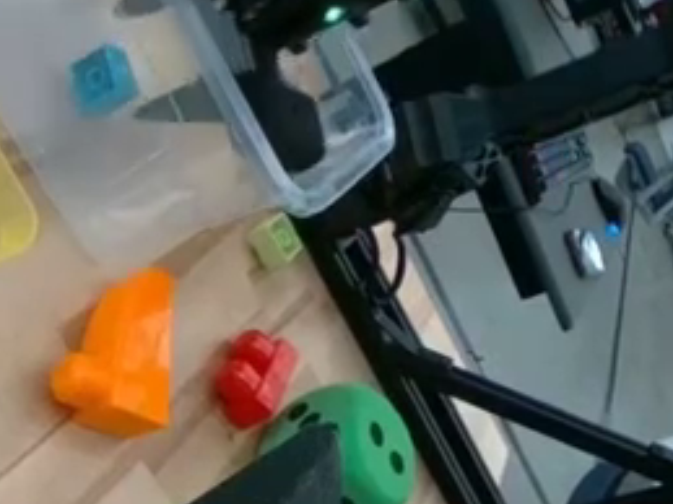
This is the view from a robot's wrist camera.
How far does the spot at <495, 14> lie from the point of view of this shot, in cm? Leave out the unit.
105.0
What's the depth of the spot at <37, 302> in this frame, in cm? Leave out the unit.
47.0
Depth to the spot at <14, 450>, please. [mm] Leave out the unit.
424
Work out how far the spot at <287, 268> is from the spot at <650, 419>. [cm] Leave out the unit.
380.0
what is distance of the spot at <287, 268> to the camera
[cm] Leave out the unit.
68.7
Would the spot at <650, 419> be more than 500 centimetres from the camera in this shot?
No.
